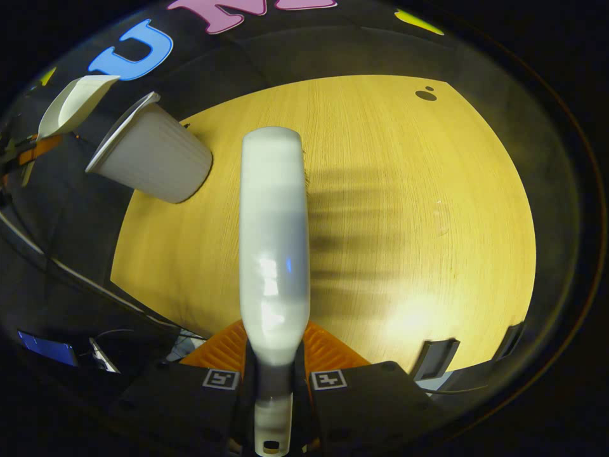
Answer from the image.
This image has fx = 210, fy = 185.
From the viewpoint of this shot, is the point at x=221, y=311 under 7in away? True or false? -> false
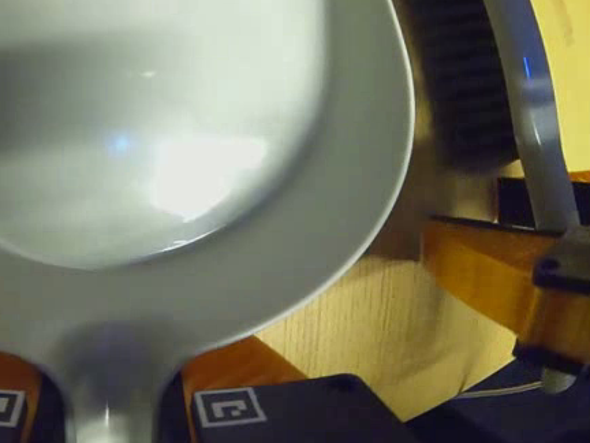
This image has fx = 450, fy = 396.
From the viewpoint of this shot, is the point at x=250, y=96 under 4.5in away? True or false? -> false
